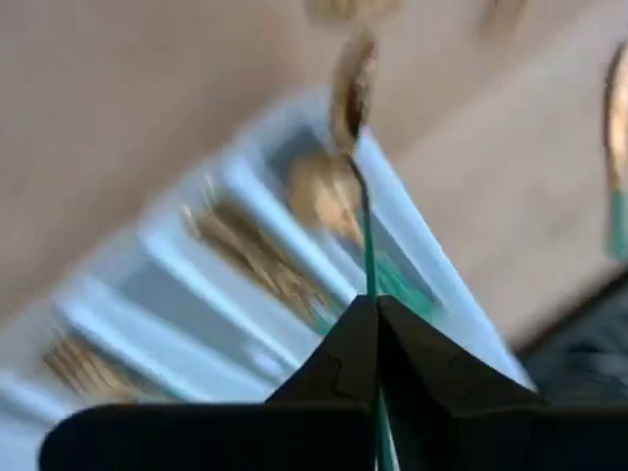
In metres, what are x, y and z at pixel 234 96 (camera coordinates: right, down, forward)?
(-0.040, -0.071, 0.217)

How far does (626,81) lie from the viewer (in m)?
0.30

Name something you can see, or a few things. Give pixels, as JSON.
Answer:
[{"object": "spoon", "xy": [353, 90]}]

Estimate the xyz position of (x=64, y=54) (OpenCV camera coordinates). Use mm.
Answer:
(-107, -78, 184)

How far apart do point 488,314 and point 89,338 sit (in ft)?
1.12

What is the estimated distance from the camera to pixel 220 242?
0.25m

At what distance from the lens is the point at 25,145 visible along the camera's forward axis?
0.20 metres

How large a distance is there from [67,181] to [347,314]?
182 millimetres

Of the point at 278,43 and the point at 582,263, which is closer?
the point at 278,43

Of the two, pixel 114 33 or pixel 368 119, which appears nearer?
pixel 114 33

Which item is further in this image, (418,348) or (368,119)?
(368,119)

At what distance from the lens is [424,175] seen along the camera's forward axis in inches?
11.30

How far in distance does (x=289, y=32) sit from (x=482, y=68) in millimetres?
125

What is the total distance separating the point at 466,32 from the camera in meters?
0.24

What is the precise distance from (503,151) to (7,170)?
297 millimetres

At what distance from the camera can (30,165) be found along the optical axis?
203 millimetres

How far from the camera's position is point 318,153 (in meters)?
0.22

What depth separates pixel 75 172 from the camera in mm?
211
